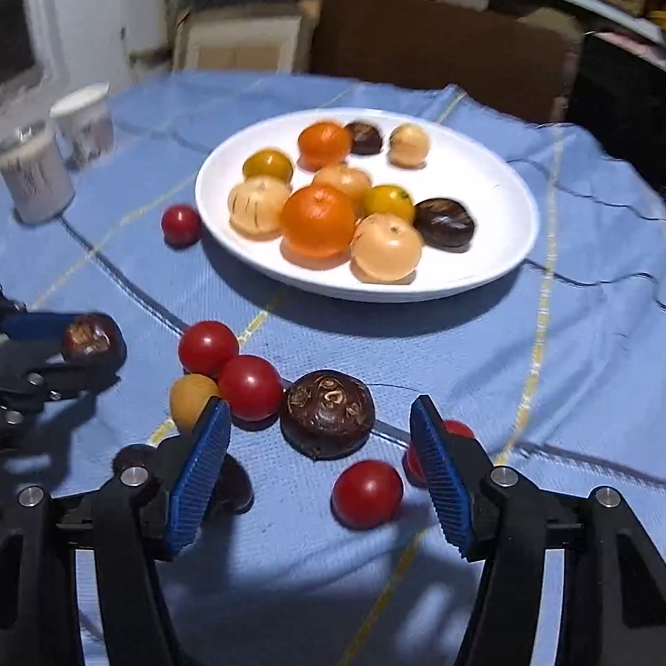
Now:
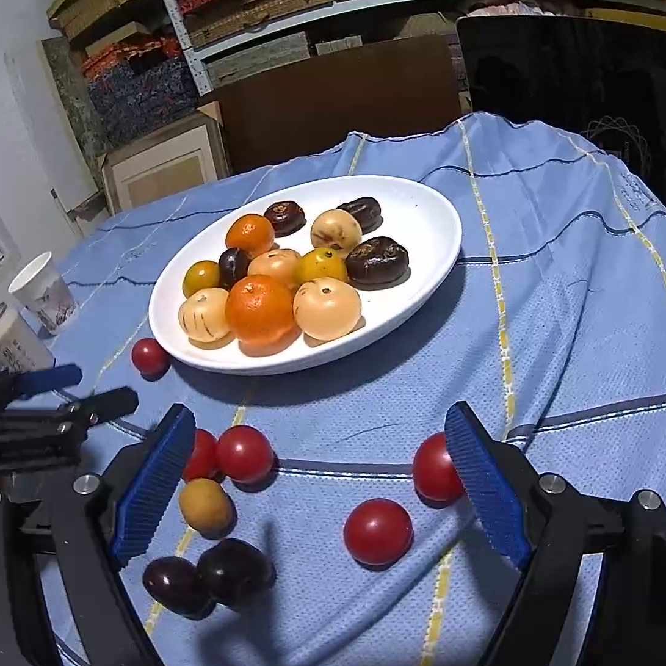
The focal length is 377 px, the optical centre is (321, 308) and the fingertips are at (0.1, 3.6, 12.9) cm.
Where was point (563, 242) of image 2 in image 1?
[617, 289]
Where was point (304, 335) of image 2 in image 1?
[352, 264]
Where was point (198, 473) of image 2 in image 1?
[202, 369]
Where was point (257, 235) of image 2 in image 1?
[333, 146]
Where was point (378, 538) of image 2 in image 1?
[367, 501]
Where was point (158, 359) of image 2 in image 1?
[189, 229]
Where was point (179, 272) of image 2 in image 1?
[242, 151]
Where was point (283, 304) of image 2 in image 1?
[345, 225]
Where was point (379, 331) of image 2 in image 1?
[429, 293]
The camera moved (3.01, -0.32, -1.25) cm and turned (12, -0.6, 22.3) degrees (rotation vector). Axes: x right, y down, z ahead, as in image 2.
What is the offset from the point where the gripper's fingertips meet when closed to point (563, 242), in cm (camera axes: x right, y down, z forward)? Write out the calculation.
Same point in image 1: (617, 289)
Lens distortion: too large to triangulate
Estimated depth ≈ 22.7 cm
Right of the camera ≈ 17.3 cm
Down from the camera ≈ -4.8 cm
Offset = (right, down, depth) - fingertips = (17.3, -4.8, 22.7) - (0.1, 3.6, 12.9) = (17.2, -8.4, 9.8) cm
Between the fingers? no
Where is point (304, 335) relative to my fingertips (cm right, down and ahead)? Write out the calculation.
Same point in image 1: (352, 264)
Lens distortion: small
Corrected for the turn = (352, 264) rotated by (-12, 0.6, -22.3) degrees = (352, 332)
Shift in x = 352 - 304 = 48 px
Pixels from centre = 352 - 321 = 31 px
Depth = (focal length * move right - pixels from centre * move ahead) / shift = (377 * 3.01 - 31 * (-1.25)) / 48 = (1134.77 - (-38.75)) / 48 = 1173.52 / 48 = 24.4 cm
Right of the camera = (x - centre x) * depth / focal length = (304 - 321) * 24.4 / 377 = -1.1 cm
Down from the camera = (y - centre y) * depth / focal length = (335 - 308) * 24.4 / 377 = 1.7 cm
Offset = (right, down, depth) - fingertips = (-1.1, 1.7, 24.4) - (0.1, 3.6, 12.9) = (-1.2, -1.9, 11.5) cm
Between the fingers? no
